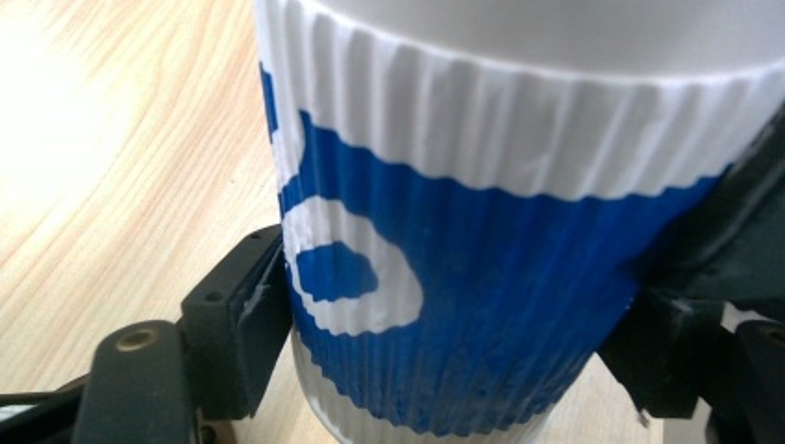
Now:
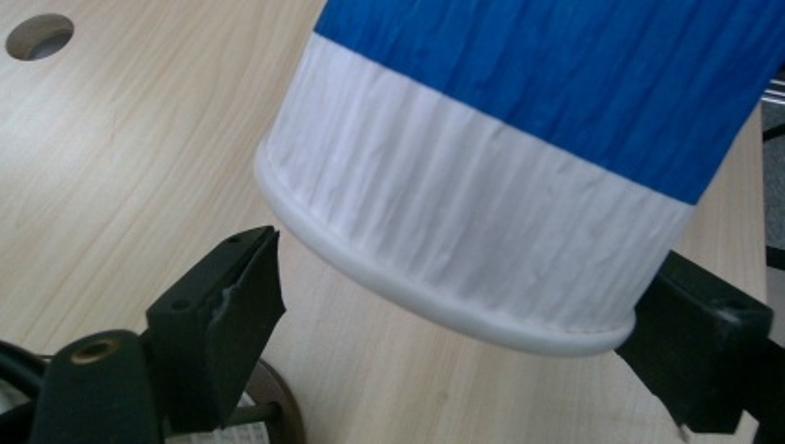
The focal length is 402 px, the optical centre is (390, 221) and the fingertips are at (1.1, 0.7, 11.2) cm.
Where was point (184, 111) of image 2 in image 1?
[122, 113]
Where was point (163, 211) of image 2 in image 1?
[95, 224]
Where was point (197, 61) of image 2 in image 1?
[137, 60]
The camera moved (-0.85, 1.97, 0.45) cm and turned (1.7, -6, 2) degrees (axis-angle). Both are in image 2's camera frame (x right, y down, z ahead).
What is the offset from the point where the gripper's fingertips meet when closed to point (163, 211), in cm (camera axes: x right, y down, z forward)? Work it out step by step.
Match in image 1: (95, 224)
Lens distortion: small
Without the rotation = (95, 224) rotated by (-1.7, 6, -2) degrees = (156, 244)
Shift in y = 244 - 211 = 33 px
Pixels from centre = 244 - 221 = 23 px
Depth = (focal length * move down - pixels from centre * move ahead) / shift = (402 * 1.97 - 23 * 0.45) / 33 = (791.94 - 10.35) / 33 = 781.59 / 33 = 23.7 cm
Right of the camera = (x - centre x) * depth / focal length = (163 - 390) * 23.7 / 402 = -13.4 cm
Down from the camera = (y - centre y) * depth / focal length = (211 - 221) * 23.7 / 402 = -0.6 cm
From the fingertips = (right, down, depth) - fingertips = (-13.4, -0.6, 23.7) - (1.1, 0.7, 11.2) = (-14.5, -1.3, 12.5) cm
Between the fingers? no
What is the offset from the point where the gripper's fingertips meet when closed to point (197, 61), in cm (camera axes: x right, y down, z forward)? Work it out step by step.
Match in image 1: (137, 60)
Lens distortion: small
Without the rotation = (137, 60) rotated by (-1.7, 6, -2) degrees = (190, 90)
Shift in y = 90 - 61 = 29 px
Pixels from centre = 90 - 221 = -131 px
Depth = (focal length * move down - pixels from centre * move ahead) / shift = (402 * 1.97 - (-131) * 0.45) / 29 = (791.94 - (-58.95)) / 29 = 850.89 / 29 = 29.3 cm
Right of the camera = (x - centre x) * depth / focal length = (197 - 390) * 29.3 / 402 = -14.1 cm
Down from the camera = (y - centre y) * depth / focal length = (61 - 221) * 29.3 / 402 = -11.7 cm
From the fingertips = (right, down, depth) - fingertips = (-14.1, -11.7, 29.3) - (1.1, 0.7, 11.2) = (-15.2, -12.4, 18.1) cm
Between the fingers? no
